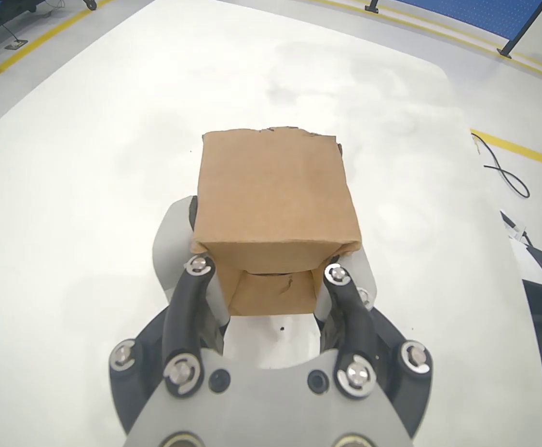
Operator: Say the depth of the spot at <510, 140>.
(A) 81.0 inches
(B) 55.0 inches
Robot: B
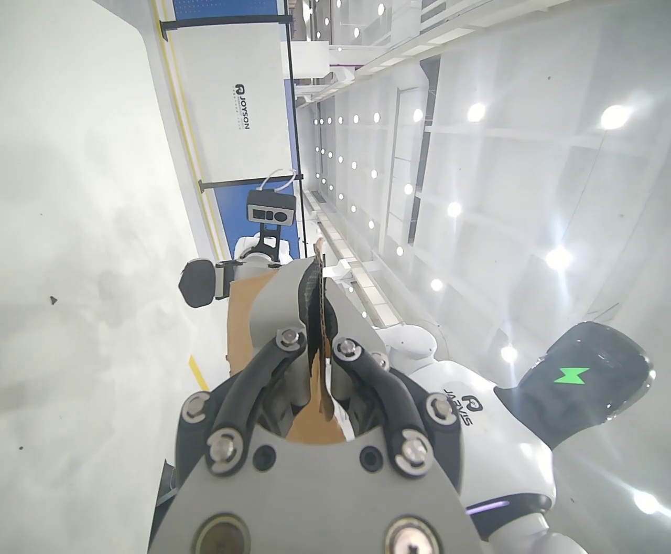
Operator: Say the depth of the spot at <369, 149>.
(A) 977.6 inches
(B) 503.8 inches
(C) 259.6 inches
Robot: C
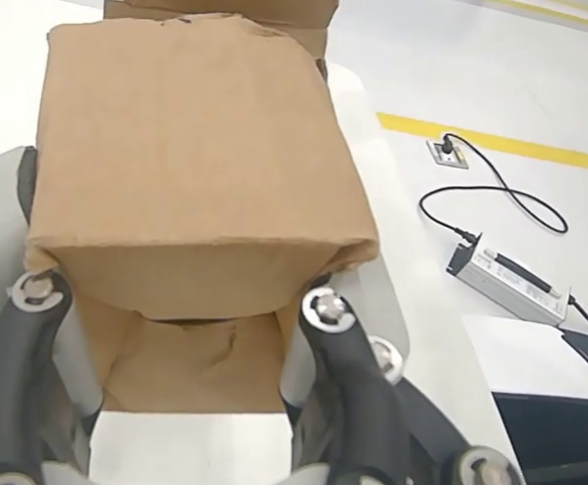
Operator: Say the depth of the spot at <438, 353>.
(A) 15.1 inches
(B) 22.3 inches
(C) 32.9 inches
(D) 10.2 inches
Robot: A
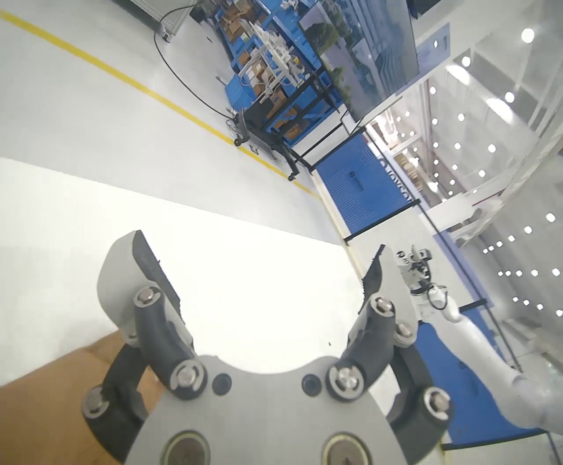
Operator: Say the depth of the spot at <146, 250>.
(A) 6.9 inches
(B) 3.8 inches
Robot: B
